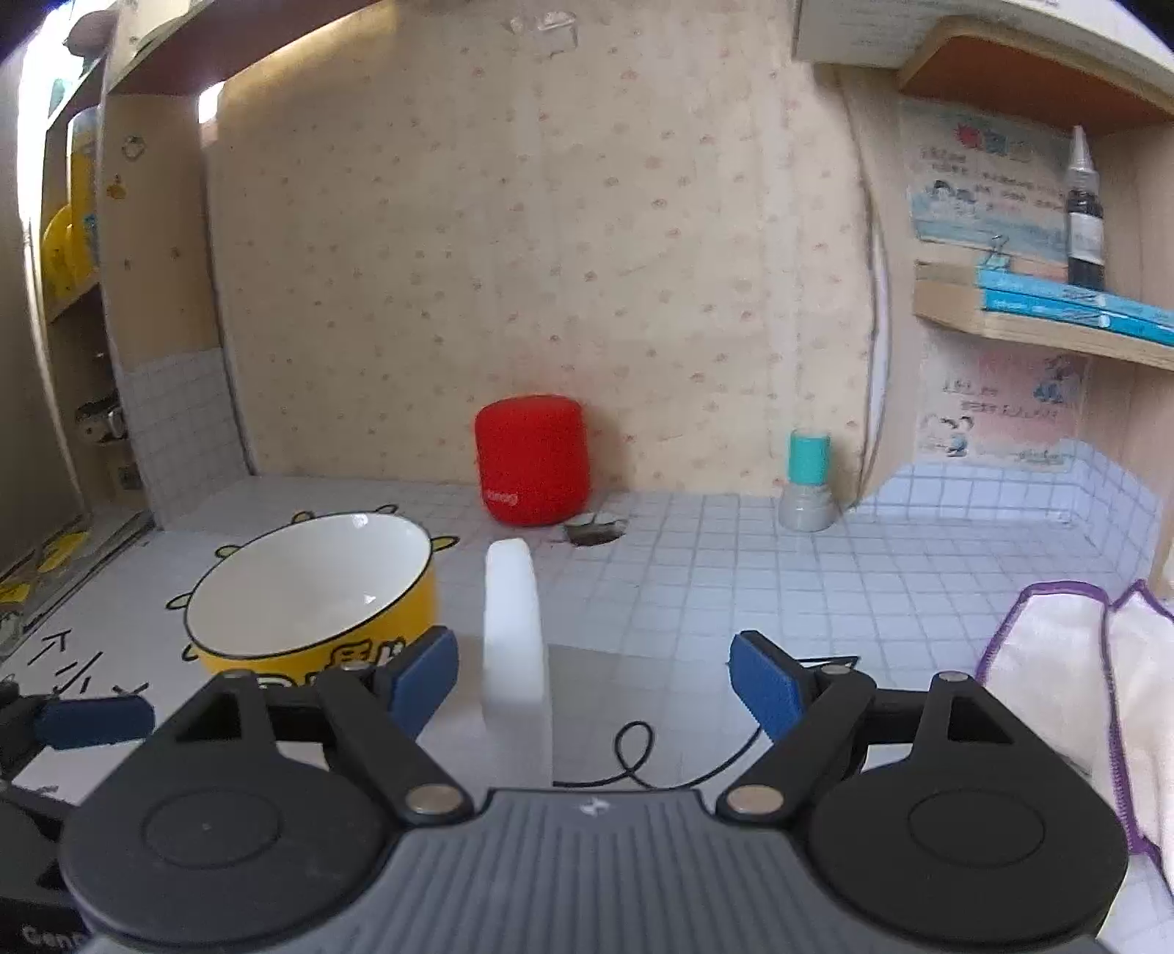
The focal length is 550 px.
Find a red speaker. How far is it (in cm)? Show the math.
Position in the image: (532, 442)
Endpoints: (478, 466), (587, 454)
Apparent span = √((587 - 478)² + (466 - 454)²) = 110 px
True span ≈ 7.7 cm
Depth = focal length · true span / apparent span = 550 · 7.7 / 110 = 38.5 cm
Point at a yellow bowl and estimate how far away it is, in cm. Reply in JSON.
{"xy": [340, 588], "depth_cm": 24.8}
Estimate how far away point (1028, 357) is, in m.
0.275
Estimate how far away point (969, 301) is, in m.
0.197
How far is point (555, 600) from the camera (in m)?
0.299
